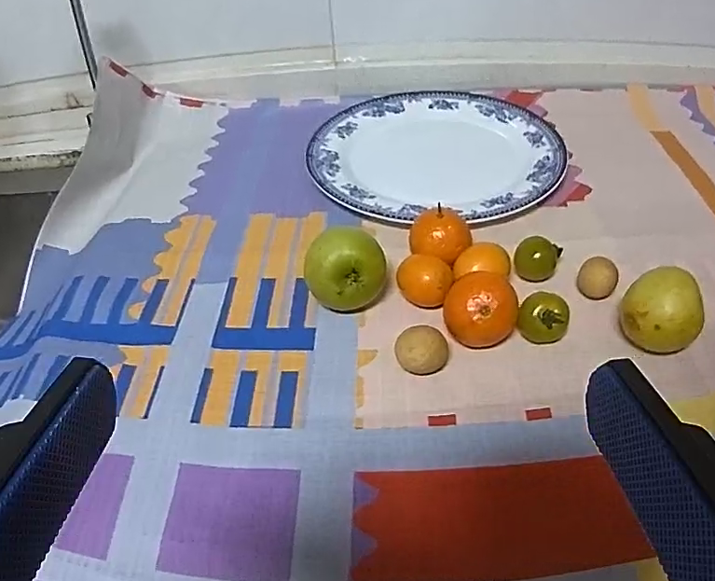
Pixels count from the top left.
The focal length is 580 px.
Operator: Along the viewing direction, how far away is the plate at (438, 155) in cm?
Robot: 47.5 centimetres
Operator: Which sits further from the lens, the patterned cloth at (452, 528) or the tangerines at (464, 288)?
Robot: the tangerines
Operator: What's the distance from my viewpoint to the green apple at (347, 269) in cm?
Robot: 32.6 centimetres
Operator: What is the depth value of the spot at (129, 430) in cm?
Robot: 28.8 centimetres
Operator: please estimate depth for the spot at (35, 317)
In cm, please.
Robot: 38.1 centimetres
